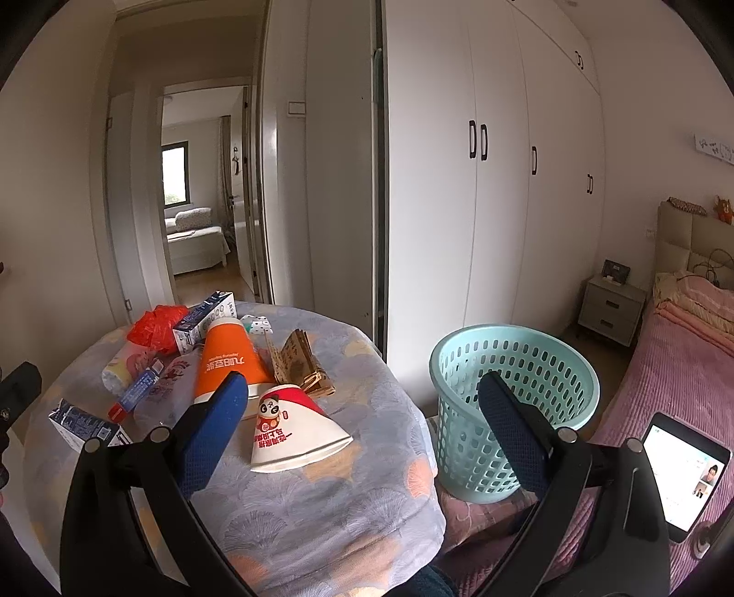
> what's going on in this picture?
two dark gripper arms reach into a bedroom where a cloth-covered table holds crumpled cups and packaging, next to a plastic basket and a pink bed.
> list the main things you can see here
table, paper cups, cartons, red plastic bag, basket, wardrobe, nightstand, bed, tablet, gripper arms
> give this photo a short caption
robot grippers by a littered bedroom table
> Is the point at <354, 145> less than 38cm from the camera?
no
